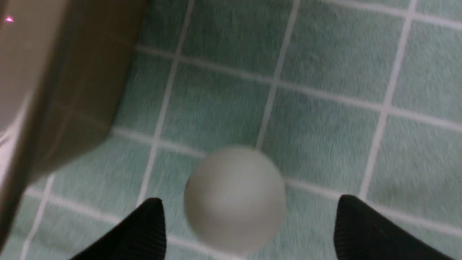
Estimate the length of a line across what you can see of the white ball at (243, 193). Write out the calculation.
Physical size ~ 4.8 cm
Edge pixels: (197, 235), (274, 165)
Size in the image = sqrt((274 - 197)**2 + (235 - 165)**2) = 104 px
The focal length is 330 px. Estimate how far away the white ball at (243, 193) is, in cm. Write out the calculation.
Distance = focal length * physical size / size in the image = 330 * 4.8 / 104 = 15.2 cm
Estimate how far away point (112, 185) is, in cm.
15.8
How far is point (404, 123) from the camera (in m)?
0.140
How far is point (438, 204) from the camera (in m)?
0.137
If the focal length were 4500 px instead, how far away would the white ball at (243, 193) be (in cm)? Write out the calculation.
Distance = focal length * physical size / size in the image = 4500 * 4.8 / 104 = 207.7 cm
